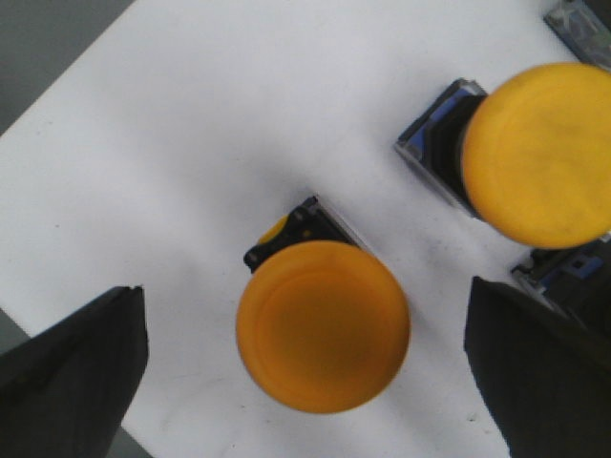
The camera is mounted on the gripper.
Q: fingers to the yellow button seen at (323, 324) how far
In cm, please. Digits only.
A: 1.8
